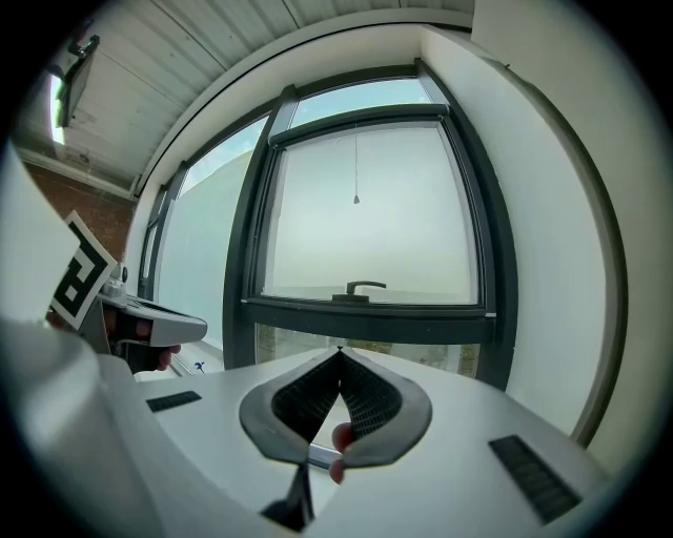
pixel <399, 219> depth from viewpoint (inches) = 20.4
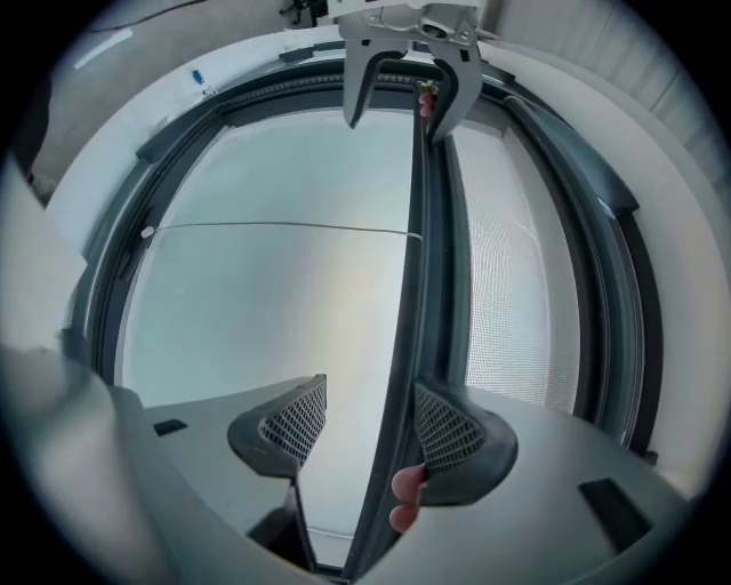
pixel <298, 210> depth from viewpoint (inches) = 8.6
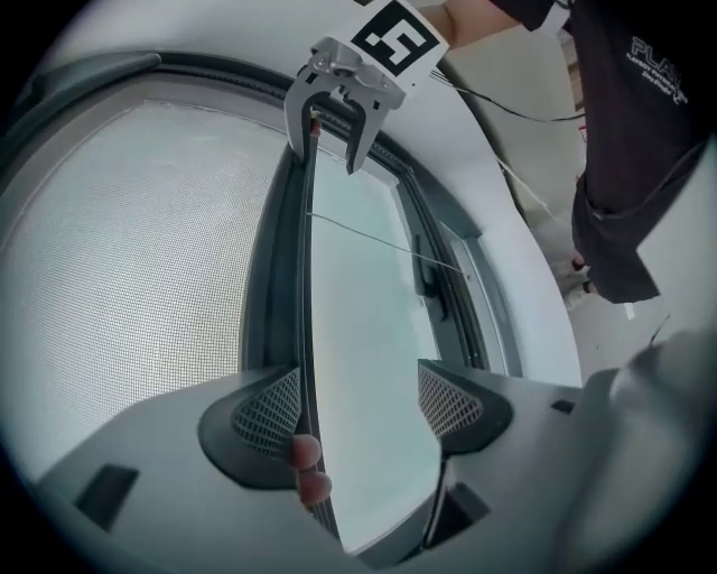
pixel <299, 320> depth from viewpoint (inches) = 4.0
